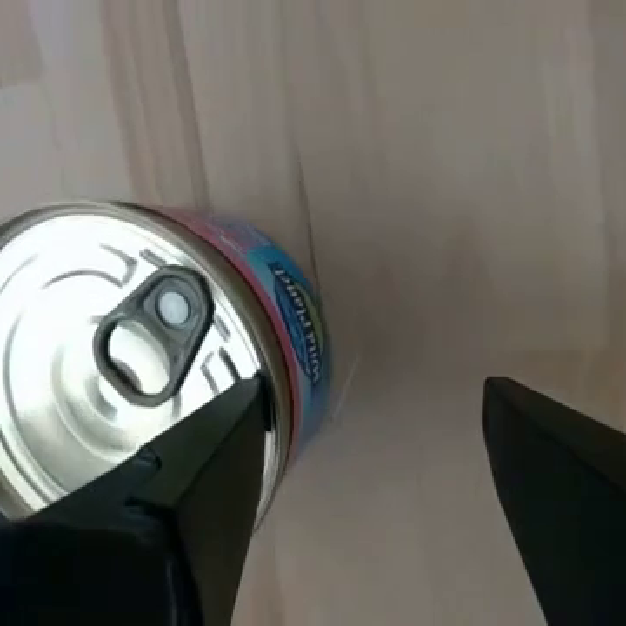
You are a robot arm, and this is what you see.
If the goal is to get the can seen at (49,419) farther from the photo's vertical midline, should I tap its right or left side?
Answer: right
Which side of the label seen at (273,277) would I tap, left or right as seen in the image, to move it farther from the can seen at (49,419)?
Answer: left
